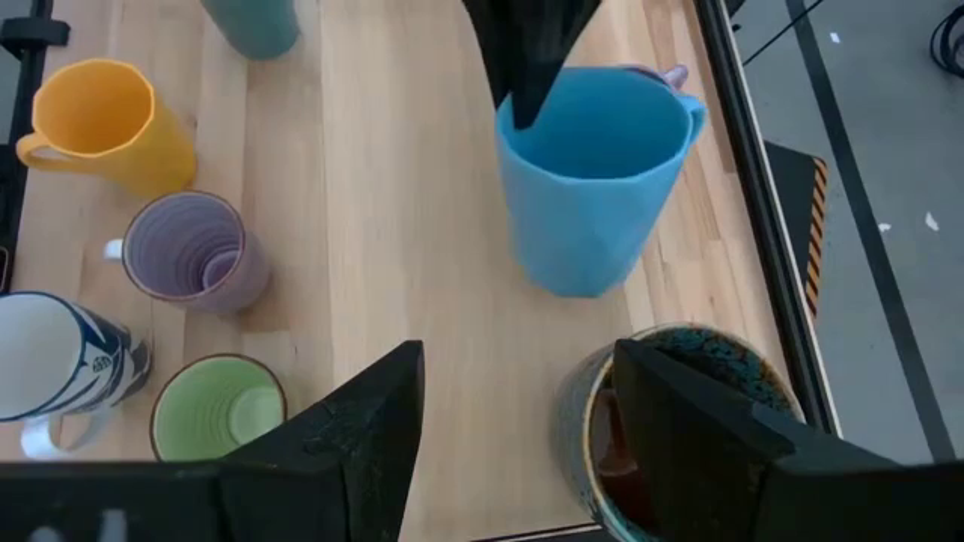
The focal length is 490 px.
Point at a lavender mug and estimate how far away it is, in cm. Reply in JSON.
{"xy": [189, 250], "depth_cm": 41.1}
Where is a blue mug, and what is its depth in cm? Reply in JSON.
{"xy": [591, 164], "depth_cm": 27.7}
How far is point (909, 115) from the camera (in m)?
1.673
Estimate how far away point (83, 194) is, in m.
0.457
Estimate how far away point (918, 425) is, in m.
1.387
